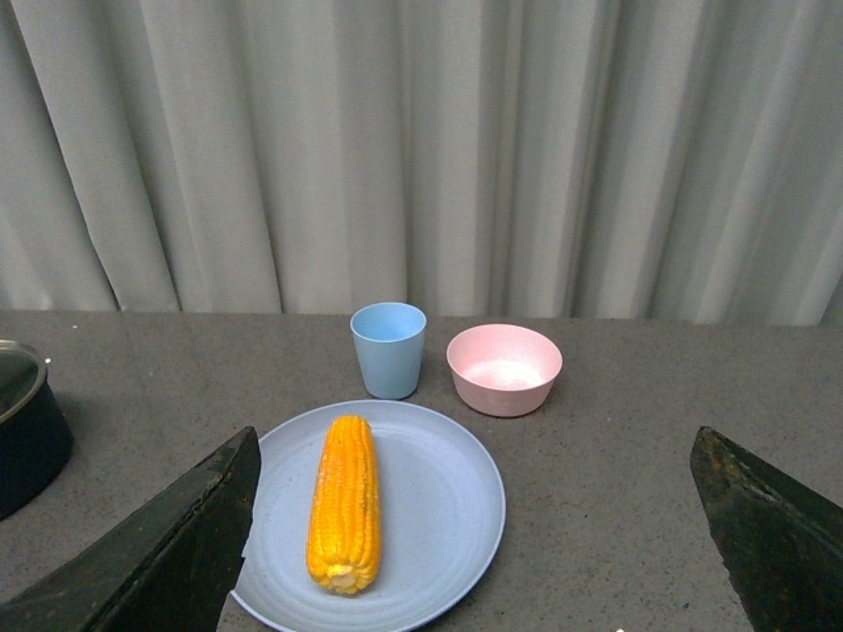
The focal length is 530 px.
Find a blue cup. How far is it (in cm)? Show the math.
Position in the image: (389, 348)
Edge pixels: (356, 350), (422, 350)
Apparent size = 422 - 356 = 66 px
Real size ≈ 6.6 cm
Distance = focal length × real size / apparent size = 530 × 6.6 / 66 = 53.0 cm
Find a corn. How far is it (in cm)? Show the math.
Position in the image: (344, 500)
Edge pixels: (312, 505), (380, 505)
Apparent size = 380 - 312 = 68 px
Real size ≈ 4.9 cm
Distance = focal length × real size / apparent size = 530 × 4.9 / 68 = 38.2 cm
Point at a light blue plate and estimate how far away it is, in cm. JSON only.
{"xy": [448, 520], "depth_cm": 41.5}
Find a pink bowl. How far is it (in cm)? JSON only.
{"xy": [503, 370], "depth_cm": 59.0}
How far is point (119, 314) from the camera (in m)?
0.715
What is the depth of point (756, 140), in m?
0.579
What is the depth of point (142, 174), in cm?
64.3
